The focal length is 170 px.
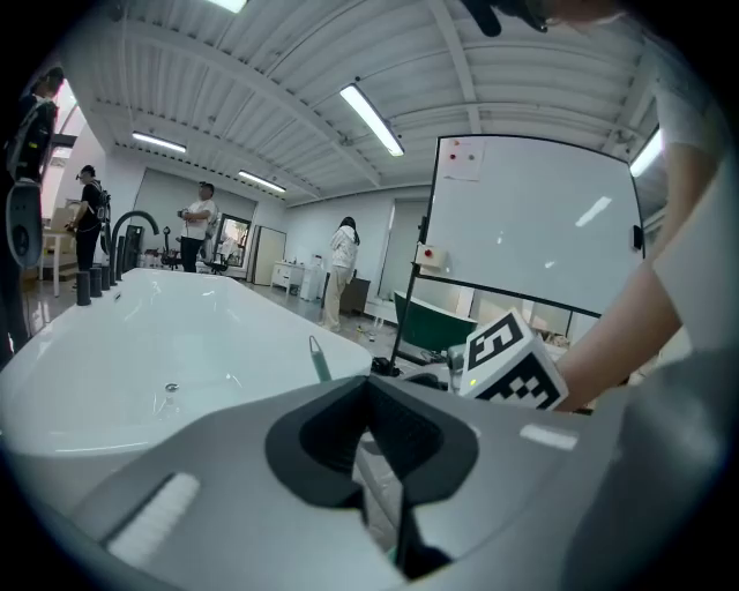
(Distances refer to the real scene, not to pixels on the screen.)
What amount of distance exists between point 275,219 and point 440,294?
4.86 meters

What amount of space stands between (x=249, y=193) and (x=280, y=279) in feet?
8.54

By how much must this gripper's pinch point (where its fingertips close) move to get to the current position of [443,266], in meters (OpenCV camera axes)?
(0.346, -0.200, 0.680)

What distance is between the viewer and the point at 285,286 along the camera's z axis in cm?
427.8

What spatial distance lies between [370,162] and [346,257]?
76.75 inches

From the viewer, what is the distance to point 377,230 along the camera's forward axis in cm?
338.2

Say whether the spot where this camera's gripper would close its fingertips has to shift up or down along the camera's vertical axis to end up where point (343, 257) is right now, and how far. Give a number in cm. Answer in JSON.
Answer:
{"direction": "up", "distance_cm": 54.8}

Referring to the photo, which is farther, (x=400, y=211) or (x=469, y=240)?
(x=400, y=211)

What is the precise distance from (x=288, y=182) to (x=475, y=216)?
14.024 feet

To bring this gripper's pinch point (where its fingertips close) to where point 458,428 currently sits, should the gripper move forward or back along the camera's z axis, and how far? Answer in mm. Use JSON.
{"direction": "back", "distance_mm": 57}

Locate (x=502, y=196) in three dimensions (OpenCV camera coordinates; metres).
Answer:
(0.619, -0.466, 0.631)

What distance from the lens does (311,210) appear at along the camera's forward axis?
4.26 metres

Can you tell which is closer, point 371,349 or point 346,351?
point 346,351

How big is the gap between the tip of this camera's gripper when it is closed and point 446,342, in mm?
2290

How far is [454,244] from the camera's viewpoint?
76.3 centimetres

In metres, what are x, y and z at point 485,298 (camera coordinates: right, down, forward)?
(1.793, 0.026, 2.417)

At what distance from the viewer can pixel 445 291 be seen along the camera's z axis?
2.79 meters

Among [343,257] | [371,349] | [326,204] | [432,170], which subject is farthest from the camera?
[326,204]

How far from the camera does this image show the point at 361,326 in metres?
2.74

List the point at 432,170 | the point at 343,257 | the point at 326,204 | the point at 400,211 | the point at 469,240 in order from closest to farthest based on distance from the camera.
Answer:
the point at 469,240
the point at 343,257
the point at 432,170
the point at 400,211
the point at 326,204

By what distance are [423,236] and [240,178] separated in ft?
17.16

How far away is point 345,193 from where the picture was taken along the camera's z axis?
356.8 cm

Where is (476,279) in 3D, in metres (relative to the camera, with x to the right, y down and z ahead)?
(0.478, -0.076, 0.711)

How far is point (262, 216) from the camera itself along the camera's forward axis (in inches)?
167.59

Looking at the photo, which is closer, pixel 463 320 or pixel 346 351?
pixel 346 351

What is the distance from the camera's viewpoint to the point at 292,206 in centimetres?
449.0

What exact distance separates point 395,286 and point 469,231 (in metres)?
2.56
